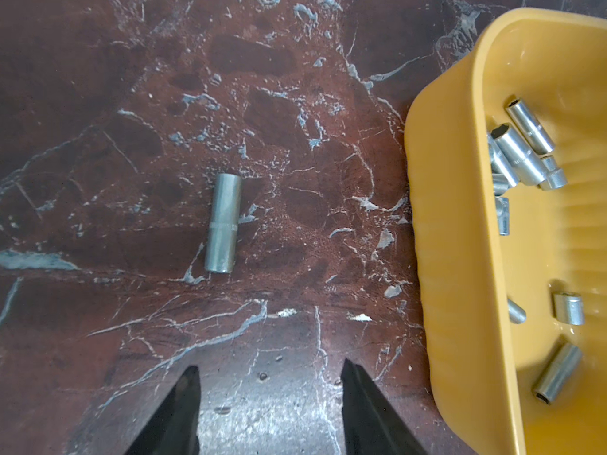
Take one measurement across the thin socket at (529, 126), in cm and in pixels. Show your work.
True size ≈ 4.9 cm
Edges: (511, 100), (548, 152)
Size in pixels = √((548 - 511)² + (152 - 100)²) = 64 px
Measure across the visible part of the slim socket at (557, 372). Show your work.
True size ≈ 4.8 cm
Edges: (540, 399), (575, 346)
Size in pixels = √((575 - 540)² + (399 - 346)²) = 64 px
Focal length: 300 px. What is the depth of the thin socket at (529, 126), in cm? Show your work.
Distance from the camera = focal length · true size / size in pixels = 300 · 4.9 / 64 = 23.0 cm
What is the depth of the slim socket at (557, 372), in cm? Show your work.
Distance from the camera = focal length · true size / size in pixels = 300 · 4.8 / 64 = 22.5 cm
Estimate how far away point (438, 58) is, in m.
0.220
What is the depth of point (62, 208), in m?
0.145
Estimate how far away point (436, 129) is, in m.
0.166
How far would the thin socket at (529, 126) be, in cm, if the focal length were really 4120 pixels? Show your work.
Distance from the camera = focal length · true size / size in pixels = 4120 · 4.9 / 64 = 315.4 cm
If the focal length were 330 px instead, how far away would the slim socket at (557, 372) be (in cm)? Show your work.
Distance from the camera = focal length · true size / size in pixels = 330 · 4.8 / 64 = 24.8 cm
